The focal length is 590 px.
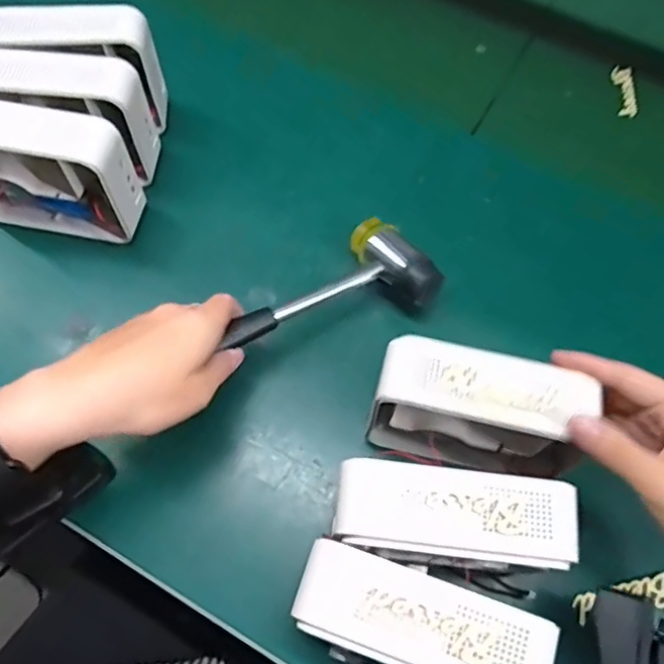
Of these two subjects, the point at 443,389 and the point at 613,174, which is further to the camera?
the point at 613,174

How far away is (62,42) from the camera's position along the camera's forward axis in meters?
0.428

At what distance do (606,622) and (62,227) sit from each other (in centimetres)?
46.8

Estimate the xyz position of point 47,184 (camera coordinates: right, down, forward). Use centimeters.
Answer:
(-20.5, -10.7, 42.3)

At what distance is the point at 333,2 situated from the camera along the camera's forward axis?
24.63 inches

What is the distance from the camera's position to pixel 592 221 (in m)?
0.516

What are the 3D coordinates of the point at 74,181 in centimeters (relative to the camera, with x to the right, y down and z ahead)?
(-18.4, -10.8, 41.8)

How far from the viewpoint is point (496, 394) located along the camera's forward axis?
0.323m

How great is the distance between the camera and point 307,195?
1.671ft

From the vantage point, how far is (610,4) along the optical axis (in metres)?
0.644

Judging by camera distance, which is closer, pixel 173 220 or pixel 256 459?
pixel 256 459

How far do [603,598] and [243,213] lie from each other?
1.224 ft

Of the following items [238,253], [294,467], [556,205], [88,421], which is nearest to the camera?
[88,421]

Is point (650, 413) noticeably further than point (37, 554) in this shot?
No

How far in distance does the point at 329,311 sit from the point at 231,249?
0.099 meters

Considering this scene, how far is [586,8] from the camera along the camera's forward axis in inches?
25.43

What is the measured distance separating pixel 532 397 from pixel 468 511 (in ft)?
0.239

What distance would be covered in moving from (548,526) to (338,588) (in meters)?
0.110

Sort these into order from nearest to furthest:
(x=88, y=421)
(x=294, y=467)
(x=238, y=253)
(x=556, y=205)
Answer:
(x=88, y=421) < (x=294, y=467) < (x=238, y=253) < (x=556, y=205)

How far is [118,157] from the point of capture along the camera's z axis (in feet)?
1.372

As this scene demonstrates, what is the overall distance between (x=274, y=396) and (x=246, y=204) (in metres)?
0.167

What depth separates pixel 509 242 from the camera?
53.2 centimetres

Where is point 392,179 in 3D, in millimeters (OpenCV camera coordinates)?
(55, -141, 540)
